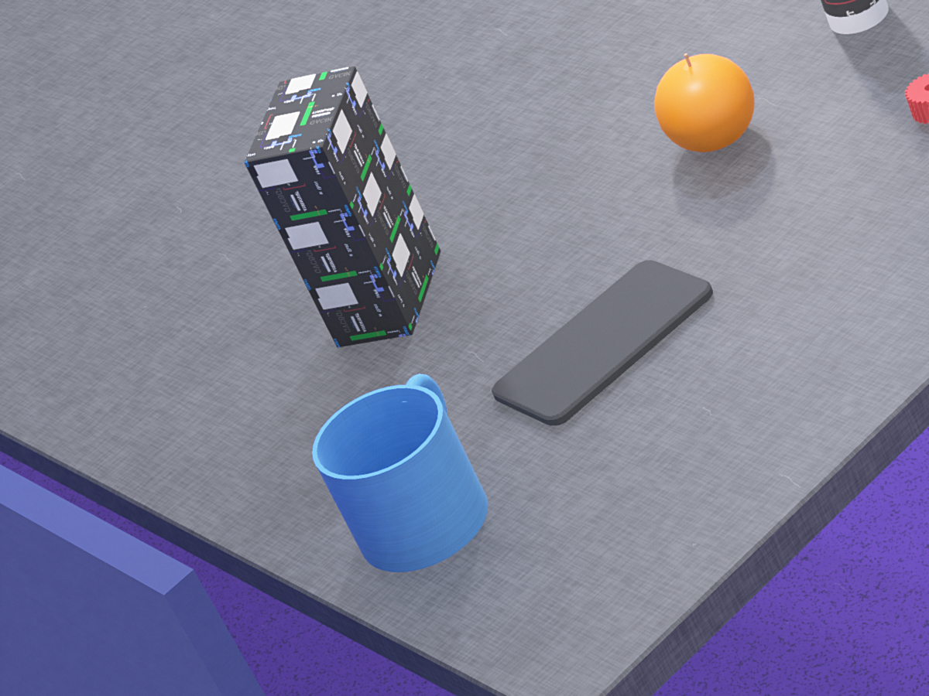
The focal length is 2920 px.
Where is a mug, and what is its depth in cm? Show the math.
Pixel: (409, 493)
Edge pixels: (364, 395), (436, 563)
Size in the image = √((436 - 364)² + (563 - 395)²) = 183 px
Physical size ≈ 11.8 cm
Depth = focal length · physical size / size in the image = 2920 · 11.8 / 183 = 188.3 cm
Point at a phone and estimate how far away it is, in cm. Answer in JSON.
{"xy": [601, 342], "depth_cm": 193.6}
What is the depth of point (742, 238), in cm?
198.5
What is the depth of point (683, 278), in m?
1.959
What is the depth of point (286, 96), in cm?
202.0
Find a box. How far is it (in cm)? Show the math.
Pixel: (344, 206)
Edge pixels: (284, 81), (402, 336)
Size in the image = √((402 - 284)² + (336 - 81)²) = 281 px
Physical size ≈ 19.5 cm
Depth = focal length · physical size / size in the image = 2920 · 19.5 / 281 = 202.6 cm
